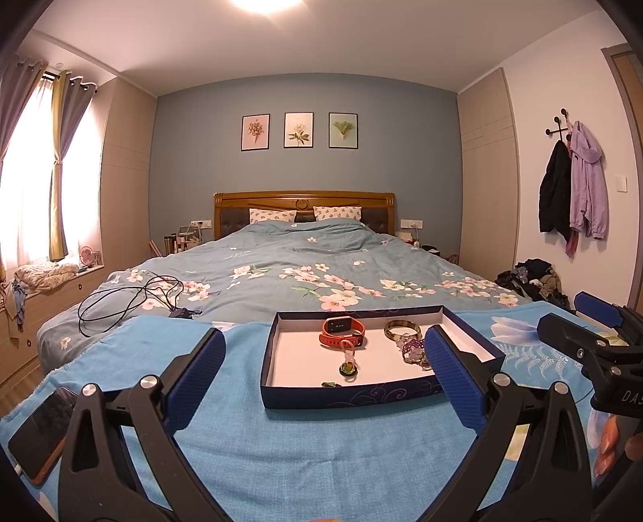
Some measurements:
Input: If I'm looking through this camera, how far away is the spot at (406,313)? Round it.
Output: around 0.41 metres
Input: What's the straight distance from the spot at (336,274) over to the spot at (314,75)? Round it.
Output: around 2.35 metres
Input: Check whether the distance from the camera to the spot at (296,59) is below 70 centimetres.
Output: nope
